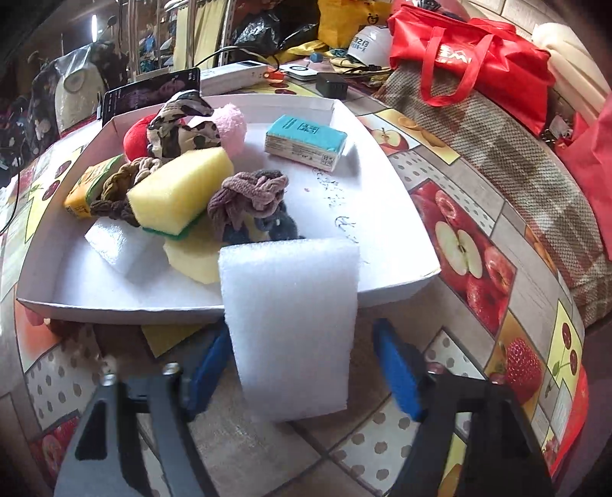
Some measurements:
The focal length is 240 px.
viewer distance to point (358, 332) (centimetres): 14
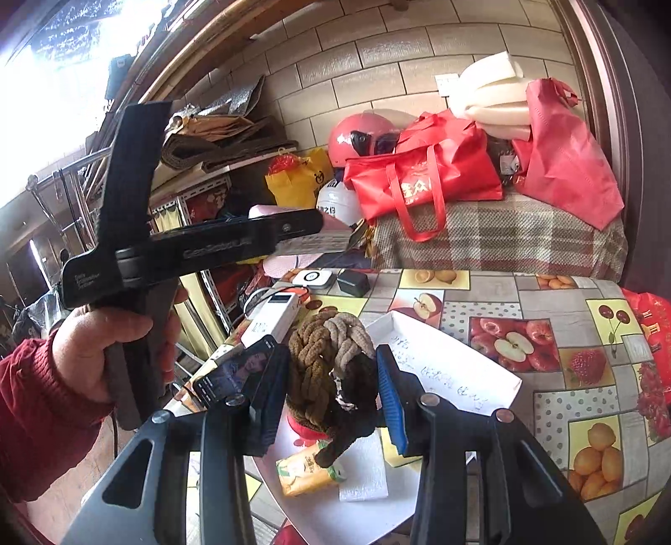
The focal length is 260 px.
viewer distance to point (339, 230) (centimetres): 21
